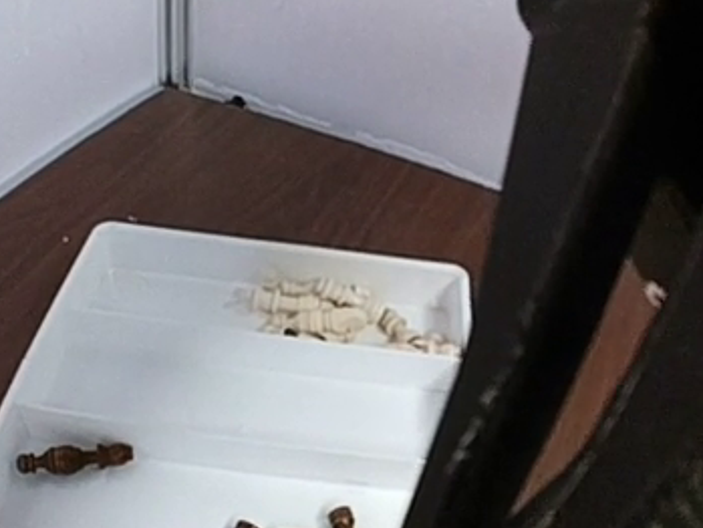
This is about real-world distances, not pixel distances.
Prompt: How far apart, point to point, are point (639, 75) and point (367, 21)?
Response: 645 mm

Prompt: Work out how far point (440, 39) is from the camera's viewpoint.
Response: 647 mm

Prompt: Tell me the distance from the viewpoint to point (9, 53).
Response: 546 mm

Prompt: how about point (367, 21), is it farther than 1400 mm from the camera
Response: nope

